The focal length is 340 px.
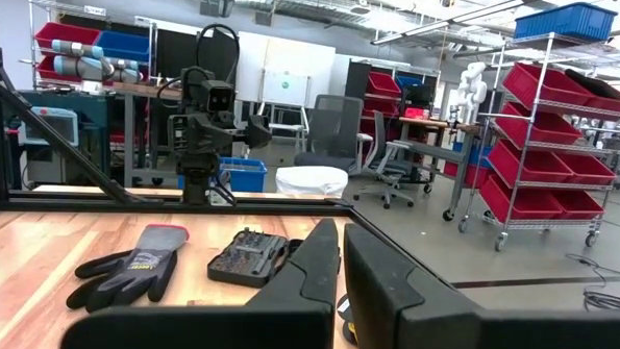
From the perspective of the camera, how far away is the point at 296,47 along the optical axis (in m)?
4.569

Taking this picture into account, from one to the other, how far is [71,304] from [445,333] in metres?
0.463

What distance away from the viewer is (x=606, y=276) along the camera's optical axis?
2589mm

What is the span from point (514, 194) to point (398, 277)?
127.96 inches

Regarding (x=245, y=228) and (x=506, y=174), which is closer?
(x=245, y=228)

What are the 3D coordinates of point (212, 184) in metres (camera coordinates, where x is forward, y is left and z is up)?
(0.749, 0.218, -0.023)

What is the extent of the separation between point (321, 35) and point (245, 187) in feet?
13.030

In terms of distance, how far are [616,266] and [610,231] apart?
3.926ft

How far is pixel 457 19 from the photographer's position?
4.918 meters

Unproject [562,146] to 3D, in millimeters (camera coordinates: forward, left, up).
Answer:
(2853, -2140, 238)

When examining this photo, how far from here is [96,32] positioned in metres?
3.482

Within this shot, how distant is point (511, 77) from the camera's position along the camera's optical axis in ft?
9.474

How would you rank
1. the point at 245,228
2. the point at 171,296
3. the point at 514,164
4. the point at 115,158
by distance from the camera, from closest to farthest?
1. the point at 171,296
2. the point at 245,228
3. the point at 115,158
4. the point at 514,164

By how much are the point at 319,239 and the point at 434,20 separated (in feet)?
19.644

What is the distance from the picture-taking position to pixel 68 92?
85.26 inches

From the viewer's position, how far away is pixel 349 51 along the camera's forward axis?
17.781 feet

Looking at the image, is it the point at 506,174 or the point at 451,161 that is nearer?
the point at 506,174

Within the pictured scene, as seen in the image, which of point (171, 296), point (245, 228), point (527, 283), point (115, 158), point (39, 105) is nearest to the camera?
point (171, 296)

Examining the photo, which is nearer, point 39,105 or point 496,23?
point 39,105

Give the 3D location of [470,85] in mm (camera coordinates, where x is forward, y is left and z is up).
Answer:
(3269, -1552, 856)

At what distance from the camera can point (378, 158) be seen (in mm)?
3881

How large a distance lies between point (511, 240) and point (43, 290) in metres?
3.552

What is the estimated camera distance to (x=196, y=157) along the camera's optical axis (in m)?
0.700
